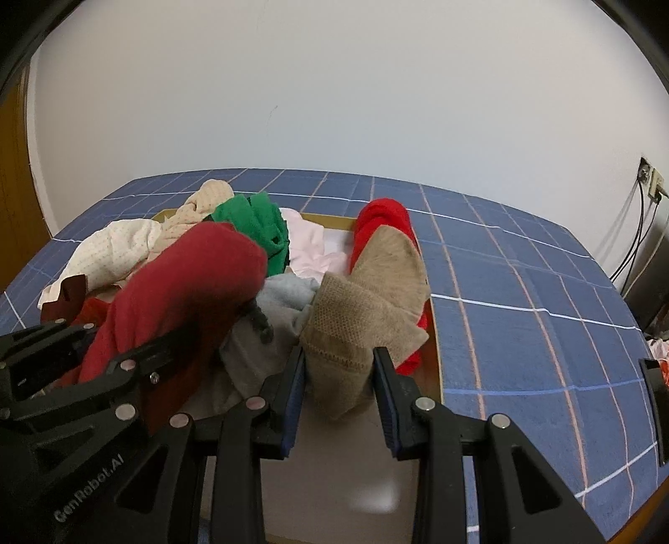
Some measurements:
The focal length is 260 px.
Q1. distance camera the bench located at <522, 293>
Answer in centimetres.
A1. 23.4

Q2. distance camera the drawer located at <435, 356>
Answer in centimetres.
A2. 15.1

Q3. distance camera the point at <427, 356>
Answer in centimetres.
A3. 15.7

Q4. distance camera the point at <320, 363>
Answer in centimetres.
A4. 10.4

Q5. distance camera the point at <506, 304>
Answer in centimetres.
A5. 22.0

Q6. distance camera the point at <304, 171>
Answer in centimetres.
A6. 47.6

